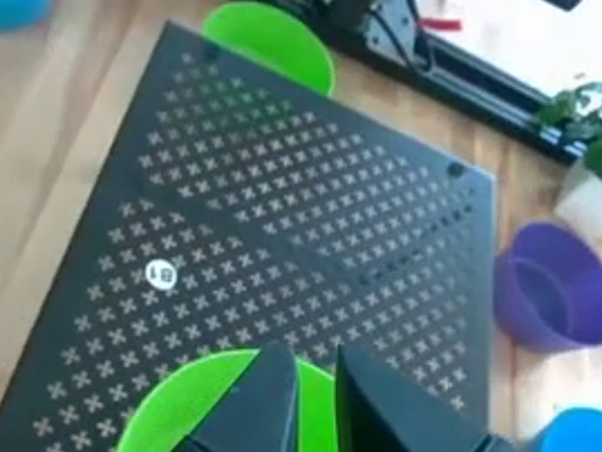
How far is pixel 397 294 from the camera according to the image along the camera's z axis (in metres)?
0.396

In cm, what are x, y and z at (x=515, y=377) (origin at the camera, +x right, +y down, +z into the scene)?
(17.9, 12.7, 61.4)

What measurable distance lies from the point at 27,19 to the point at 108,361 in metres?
0.362

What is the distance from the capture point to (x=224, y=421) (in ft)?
0.256

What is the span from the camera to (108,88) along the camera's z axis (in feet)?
1.898

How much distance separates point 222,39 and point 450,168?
0.268 meters

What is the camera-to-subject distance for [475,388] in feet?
1.268

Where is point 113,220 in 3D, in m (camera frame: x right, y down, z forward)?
(-0.089, -0.002, 0.340)

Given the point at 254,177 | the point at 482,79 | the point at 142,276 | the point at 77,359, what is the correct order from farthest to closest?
the point at 482,79, the point at 254,177, the point at 142,276, the point at 77,359

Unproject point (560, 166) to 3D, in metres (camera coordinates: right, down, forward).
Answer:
(0.276, -0.062, 0.797)

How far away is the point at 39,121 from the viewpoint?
0.532m

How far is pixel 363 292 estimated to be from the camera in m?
0.386

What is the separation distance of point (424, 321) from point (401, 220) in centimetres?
6.2

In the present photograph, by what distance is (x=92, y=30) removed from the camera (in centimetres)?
60.2

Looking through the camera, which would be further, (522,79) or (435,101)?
(522,79)

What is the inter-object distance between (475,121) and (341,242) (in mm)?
422

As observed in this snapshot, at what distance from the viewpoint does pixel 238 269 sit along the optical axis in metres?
0.358

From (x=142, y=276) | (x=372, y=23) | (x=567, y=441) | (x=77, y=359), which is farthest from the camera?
(x=372, y=23)

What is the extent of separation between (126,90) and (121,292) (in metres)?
0.301

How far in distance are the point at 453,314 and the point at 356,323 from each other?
0.064 metres

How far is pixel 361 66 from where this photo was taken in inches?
28.94

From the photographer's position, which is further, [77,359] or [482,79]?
[482,79]

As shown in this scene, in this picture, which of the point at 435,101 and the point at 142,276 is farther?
the point at 435,101
